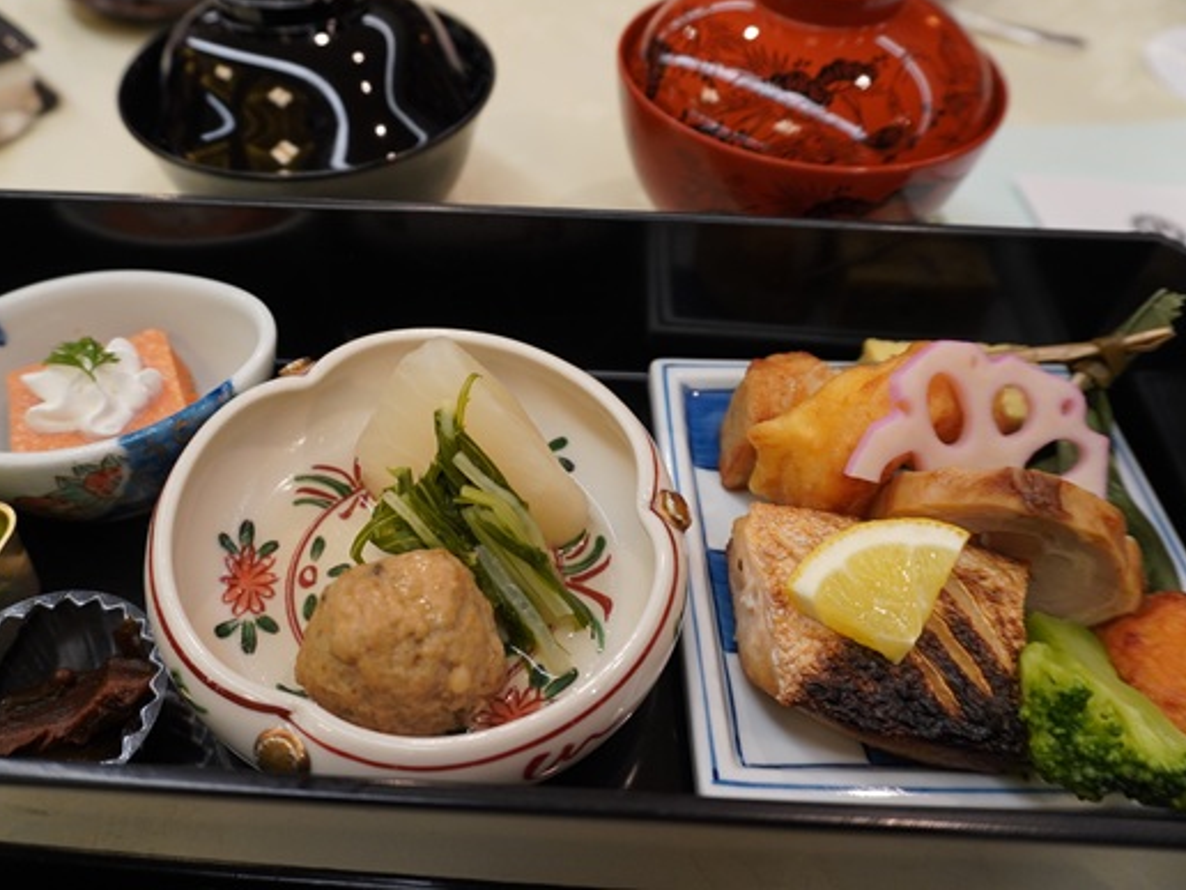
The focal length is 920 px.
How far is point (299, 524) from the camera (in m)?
0.194
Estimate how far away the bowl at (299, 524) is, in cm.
21.8
